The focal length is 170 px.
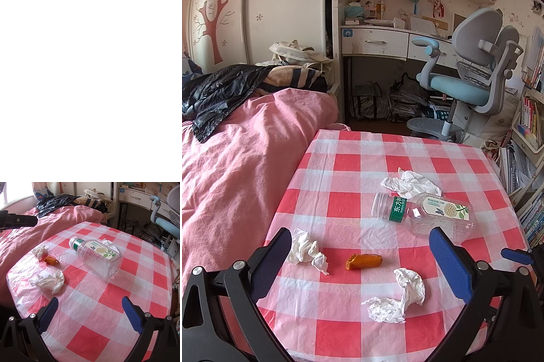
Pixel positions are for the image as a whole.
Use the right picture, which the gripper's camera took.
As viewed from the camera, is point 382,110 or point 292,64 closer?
point 292,64

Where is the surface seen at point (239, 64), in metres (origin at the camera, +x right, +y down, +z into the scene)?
(-0.637, -0.606, 0.557)

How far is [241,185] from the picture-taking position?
258 millimetres

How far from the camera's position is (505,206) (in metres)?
0.291

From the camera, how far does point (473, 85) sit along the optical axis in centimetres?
55.1

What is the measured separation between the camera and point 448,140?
0.899 meters

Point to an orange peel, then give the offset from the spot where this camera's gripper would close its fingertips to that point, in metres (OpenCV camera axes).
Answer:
(363,261), offset (0.004, 0.072, 0.080)

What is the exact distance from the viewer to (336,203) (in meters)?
0.295

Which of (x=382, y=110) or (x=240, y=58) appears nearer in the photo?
(x=240, y=58)

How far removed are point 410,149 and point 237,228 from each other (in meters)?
0.406

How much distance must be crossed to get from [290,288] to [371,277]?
4.52 inches

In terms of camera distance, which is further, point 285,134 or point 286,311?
point 285,134

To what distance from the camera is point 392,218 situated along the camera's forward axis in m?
0.246

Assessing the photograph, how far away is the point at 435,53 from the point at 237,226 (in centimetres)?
83.8

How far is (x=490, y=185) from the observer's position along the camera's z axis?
1.105 feet

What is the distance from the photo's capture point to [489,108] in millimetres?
522

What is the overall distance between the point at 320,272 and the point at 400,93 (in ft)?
4.867

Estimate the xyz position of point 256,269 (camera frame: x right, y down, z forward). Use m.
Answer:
(-0.050, 0.042, 0.061)
